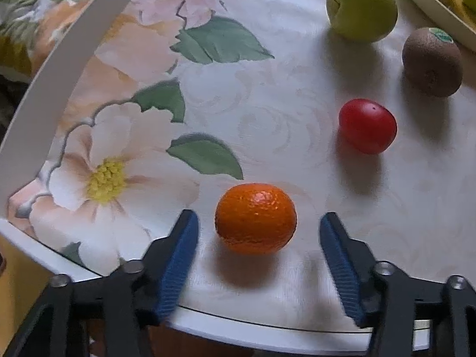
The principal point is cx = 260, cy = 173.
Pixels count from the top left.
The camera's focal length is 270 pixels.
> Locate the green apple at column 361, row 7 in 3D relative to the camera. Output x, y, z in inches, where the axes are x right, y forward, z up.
2.6, 5.9, 3.7
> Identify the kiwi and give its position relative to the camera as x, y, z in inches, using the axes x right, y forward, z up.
4.6, 5.8, 2.2
